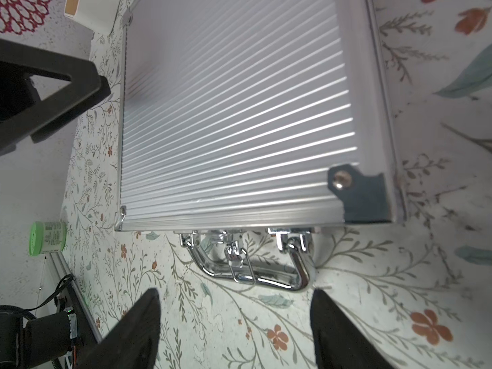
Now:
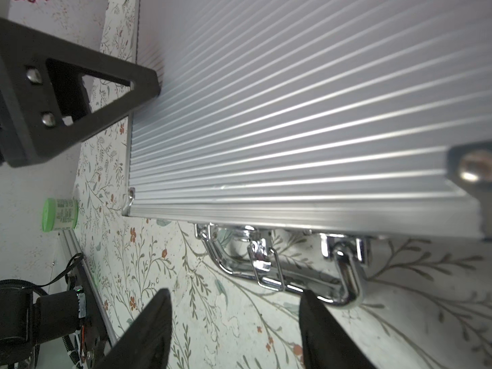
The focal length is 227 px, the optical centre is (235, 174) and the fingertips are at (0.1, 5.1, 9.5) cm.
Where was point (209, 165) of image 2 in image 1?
[187, 184]
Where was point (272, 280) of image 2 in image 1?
[245, 276]
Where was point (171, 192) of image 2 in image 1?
[157, 208]
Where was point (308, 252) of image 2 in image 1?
[274, 250]
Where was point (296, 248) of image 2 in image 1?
[266, 248]
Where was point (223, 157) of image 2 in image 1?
[197, 177]
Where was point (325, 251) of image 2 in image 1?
[280, 246]
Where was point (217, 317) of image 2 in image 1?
[204, 317]
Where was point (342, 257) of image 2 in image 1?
[293, 249]
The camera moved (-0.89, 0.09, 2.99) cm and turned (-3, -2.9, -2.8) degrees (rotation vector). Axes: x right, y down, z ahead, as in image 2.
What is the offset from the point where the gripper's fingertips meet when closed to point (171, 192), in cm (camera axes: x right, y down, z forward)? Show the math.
Same point in image 1: (157, 208)
Lens distortion: small
With the camera's turn undone = (157, 208) rotated by (3, 2.9, 2.8) degrees = (169, 192)
Parallax in x = 169 - 171 = -2 px, too small to triangulate
Estimated depth ≈ 13.2 cm
Right of the camera = (x - centre x) · depth / focal length = (171 - 235) · 13.2 / 227 = -3.7 cm
Down from the camera = (y - centre y) · depth / focal length = (192 - 174) · 13.2 / 227 = 1.0 cm
Offset = (right, down, depth) - fingertips = (-3.7, 1.0, 13.2) - (0.1, 5.1, 9.5) = (-3.8, -4.1, 3.7) cm
If I closed now, would that point be between the fingertips? no
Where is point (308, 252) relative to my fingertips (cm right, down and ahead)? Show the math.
Same point in image 1: (274, 250)
Lens distortion: small
With the camera's turn undone = (274, 250) rotated by (3, 2.9, 2.8) degrees = (282, 240)
Parallax in x = 282 - 308 = -26 px
Pixels from centre = 282 - 235 = 47 px
Depth = (focal length · move right - pixels from centre · move ahead) / parallax = (227 · (-0.89) - 47 · 2.99) / (-26) = (-202.03 - 140.53) / (-26) = -342.56 / (-26) = 13.2 cm
Right of the camera ≈ 4.2 cm
Down from the camera ≈ 4.2 cm
Offset = (right, down, depth) - fingertips = (4.2, 4.2, 13.2) - (0.1, 5.1, 9.5) = (4.1, -0.9, 3.7) cm
If I closed now, would that point be between the fingertips? no
